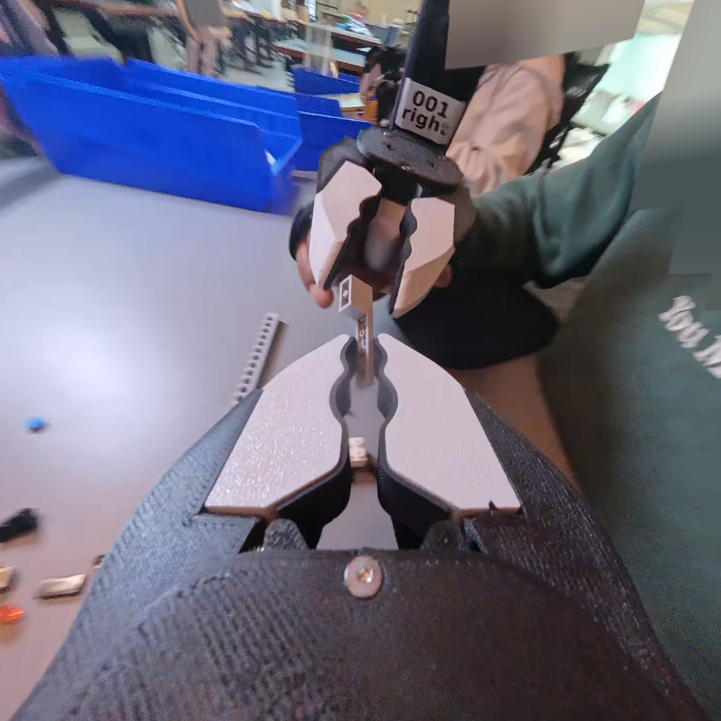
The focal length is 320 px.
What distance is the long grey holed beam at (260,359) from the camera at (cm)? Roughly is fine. Roughly 25 cm.
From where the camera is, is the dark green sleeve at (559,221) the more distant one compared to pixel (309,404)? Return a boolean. True
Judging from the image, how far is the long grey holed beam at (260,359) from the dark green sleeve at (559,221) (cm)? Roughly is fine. Just about 33 cm.
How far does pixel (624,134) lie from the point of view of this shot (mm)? 275 mm.
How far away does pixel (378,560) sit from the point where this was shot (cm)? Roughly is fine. Approximately 5 cm.
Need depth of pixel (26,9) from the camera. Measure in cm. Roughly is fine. Close to 37 cm.
